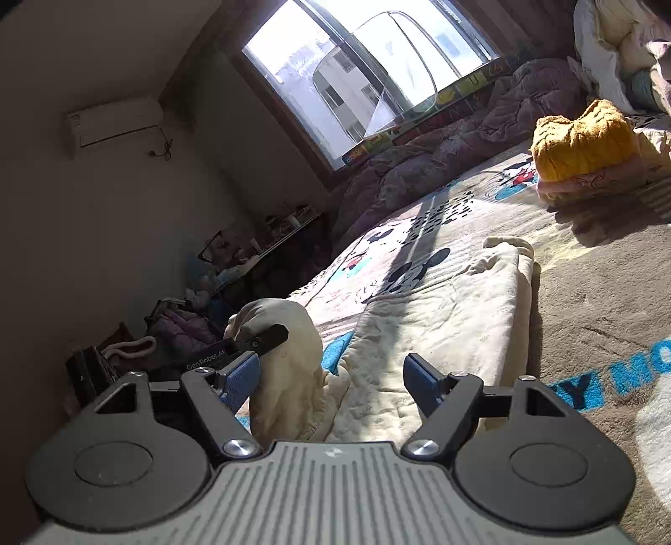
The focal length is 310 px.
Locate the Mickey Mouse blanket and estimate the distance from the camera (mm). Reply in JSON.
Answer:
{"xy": [596, 294], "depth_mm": 222}

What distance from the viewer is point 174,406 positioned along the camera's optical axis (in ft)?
0.264

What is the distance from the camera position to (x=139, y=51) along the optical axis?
55.04 inches

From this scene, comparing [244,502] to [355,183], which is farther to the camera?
[355,183]

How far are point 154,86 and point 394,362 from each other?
9.012 feet

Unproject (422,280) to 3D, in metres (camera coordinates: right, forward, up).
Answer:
(0.158, 0.531, 0.007)

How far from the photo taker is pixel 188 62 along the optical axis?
6.044ft

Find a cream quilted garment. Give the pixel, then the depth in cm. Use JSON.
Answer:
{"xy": [440, 319], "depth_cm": 30.3}

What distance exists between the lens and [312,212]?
2176mm

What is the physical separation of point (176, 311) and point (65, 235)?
0.992m

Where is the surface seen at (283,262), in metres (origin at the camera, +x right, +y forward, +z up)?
(-0.327, 2.145, 0.152)

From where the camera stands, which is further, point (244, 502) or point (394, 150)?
point (394, 150)

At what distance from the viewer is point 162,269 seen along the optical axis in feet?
5.826

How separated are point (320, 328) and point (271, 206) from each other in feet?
6.215

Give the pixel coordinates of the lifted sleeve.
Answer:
[285,348]

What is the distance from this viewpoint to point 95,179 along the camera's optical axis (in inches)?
62.21

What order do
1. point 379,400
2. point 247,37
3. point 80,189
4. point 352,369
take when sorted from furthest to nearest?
1. point 247,37
2. point 80,189
3. point 352,369
4. point 379,400

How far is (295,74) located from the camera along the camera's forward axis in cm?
179.1

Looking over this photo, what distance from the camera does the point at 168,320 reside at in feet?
3.989

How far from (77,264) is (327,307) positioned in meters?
1.598
